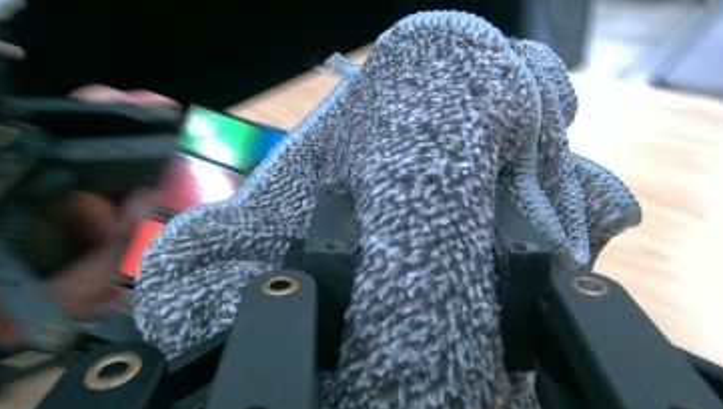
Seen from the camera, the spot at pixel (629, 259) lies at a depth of 272mm.
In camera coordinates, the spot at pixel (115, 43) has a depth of 851mm.
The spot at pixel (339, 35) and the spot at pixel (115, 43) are 608mm apart.
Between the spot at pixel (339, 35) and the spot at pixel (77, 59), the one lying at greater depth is the spot at pixel (339, 35).
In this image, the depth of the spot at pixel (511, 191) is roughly 96mm.
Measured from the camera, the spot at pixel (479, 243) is 76mm away.
